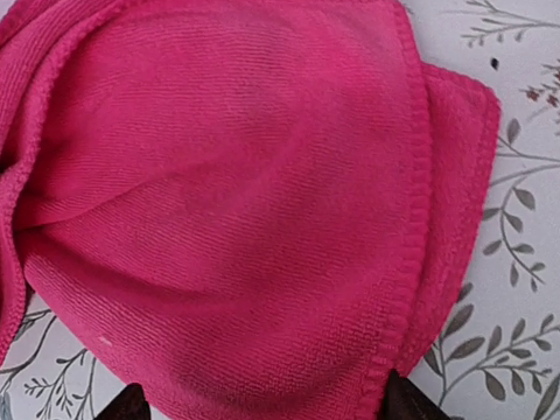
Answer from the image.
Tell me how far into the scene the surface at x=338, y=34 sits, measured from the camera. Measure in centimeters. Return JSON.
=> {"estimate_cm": 11.4}
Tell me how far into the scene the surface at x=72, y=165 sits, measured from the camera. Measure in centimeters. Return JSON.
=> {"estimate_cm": 12.3}
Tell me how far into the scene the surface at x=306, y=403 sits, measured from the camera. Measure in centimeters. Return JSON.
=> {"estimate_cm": 9.7}
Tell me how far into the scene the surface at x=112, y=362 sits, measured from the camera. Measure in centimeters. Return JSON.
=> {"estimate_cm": 11.6}
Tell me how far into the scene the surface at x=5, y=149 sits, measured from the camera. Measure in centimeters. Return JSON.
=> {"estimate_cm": 11.1}
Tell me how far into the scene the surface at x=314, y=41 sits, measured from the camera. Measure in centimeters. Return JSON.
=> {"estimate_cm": 11.4}
